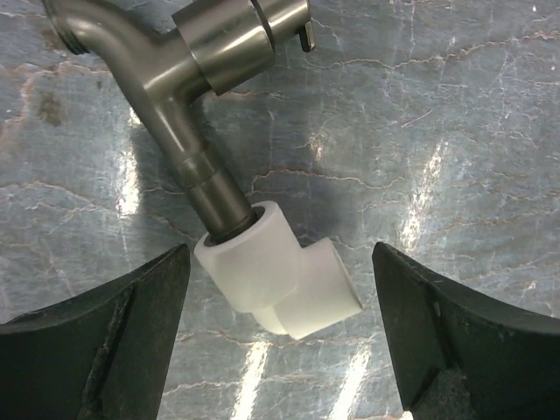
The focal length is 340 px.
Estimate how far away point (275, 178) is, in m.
0.15
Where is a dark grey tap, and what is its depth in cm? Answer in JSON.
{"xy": [222, 43], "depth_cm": 10.3}
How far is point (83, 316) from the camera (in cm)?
7.7
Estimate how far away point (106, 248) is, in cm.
14.8
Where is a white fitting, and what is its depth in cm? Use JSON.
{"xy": [298, 292], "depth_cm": 13.4}
